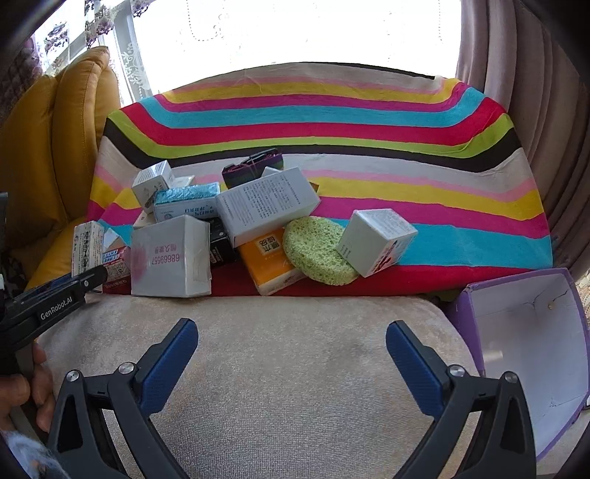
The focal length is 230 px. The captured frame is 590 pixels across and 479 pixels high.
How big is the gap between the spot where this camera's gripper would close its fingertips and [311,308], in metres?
0.03

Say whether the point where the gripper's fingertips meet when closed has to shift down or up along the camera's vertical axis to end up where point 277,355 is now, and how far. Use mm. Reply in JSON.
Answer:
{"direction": "down", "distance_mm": 20}

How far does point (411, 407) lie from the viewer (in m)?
0.08

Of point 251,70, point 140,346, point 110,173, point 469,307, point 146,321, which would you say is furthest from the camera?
point 251,70

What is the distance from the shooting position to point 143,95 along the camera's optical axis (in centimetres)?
50.6

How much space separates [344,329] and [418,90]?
0.68 metres

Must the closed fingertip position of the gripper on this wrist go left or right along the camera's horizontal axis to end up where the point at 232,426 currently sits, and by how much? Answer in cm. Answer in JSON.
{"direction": "left", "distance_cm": 2.8}

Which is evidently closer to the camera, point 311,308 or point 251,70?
point 311,308

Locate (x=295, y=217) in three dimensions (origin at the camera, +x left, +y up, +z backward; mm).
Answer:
(-4, 34, -204)

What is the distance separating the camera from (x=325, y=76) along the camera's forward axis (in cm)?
46.7

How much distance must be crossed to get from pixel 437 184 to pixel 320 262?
0.27 metres

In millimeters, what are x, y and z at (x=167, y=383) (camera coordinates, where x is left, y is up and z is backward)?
(48, -51, -69)

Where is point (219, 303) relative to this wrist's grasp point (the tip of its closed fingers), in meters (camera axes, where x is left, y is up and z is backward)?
(0.056, -0.001, -0.038)

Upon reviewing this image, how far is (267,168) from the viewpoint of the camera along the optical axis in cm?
23.9

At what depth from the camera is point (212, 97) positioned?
484 millimetres

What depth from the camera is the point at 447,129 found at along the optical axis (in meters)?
0.38

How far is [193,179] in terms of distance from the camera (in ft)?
0.89

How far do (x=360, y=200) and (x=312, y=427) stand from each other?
263mm

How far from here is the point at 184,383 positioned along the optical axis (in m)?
0.10

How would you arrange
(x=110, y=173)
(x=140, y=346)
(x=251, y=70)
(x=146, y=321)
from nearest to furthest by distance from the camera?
(x=140, y=346) → (x=146, y=321) → (x=110, y=173) → (x=251, y=70)

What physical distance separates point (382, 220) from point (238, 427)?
17.5 centimetres

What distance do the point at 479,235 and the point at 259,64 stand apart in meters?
0.67

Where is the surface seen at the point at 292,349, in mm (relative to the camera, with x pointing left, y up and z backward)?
(-1, -54, -122)

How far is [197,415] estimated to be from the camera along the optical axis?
0.08 metres

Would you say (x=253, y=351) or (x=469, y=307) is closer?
(x=253, y=351)

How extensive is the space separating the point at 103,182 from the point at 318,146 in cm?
42.5

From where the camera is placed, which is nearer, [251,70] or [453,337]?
[453,337]
